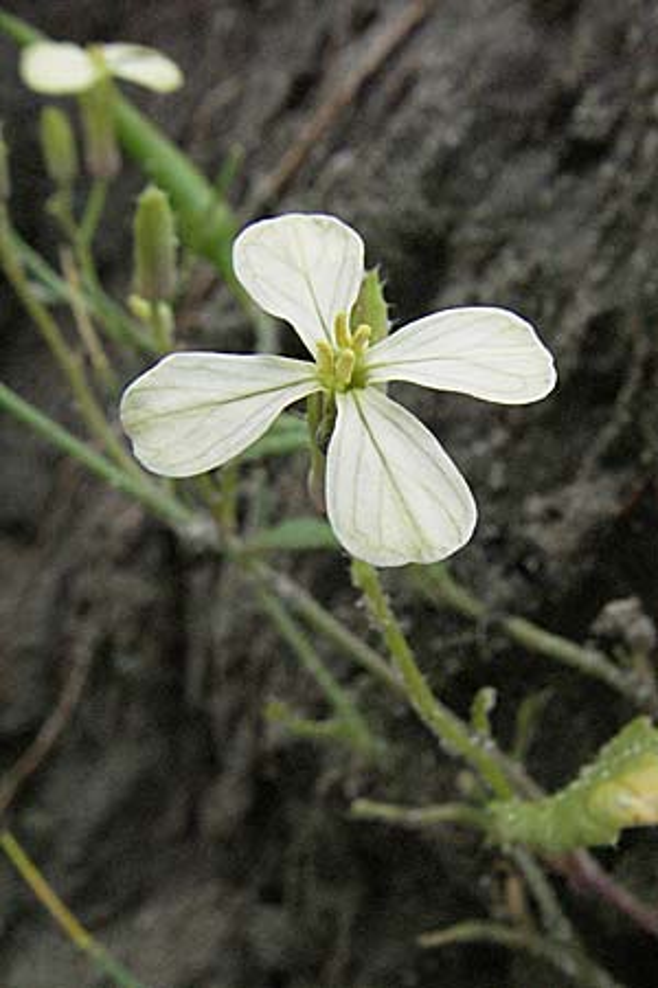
Query: How much jaw opening does the white flower seen at [371, 429] require?
Result: The breadth of the white flower seen at [371, 429] is about 2.5 cm.
Query: what's the real distance the slender stem seen at [424, 692] to the yellow-green flower center seen at [343, 356]
Result: A straight line from the slender stem seen at [424, 692] to the yellow-green flower center seen at [343, 356] would be 2.8 cm long.
Query: How wide is the flower petal seen at [209, 407] where the fingers would close on it?
Result: The real width of the flower petal seen at [209, 407] is roughly 0.7 cm.
Query: Determine the distance from the white flower seen at [371, 429] to the flower petal seen at [209, 407].
Result: In the real scene, the white flower seen at [371, 429] and the flower petal seen at [209, 407] are separated by 1.1 cm, point to point.
